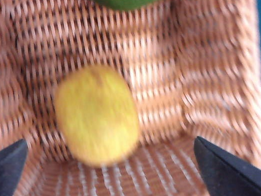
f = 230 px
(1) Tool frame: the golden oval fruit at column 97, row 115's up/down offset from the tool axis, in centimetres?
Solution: Up 0.4 centimeters
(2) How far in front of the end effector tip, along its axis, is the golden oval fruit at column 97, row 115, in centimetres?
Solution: 2.7 centimeters
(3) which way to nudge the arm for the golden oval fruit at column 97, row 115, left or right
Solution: Left
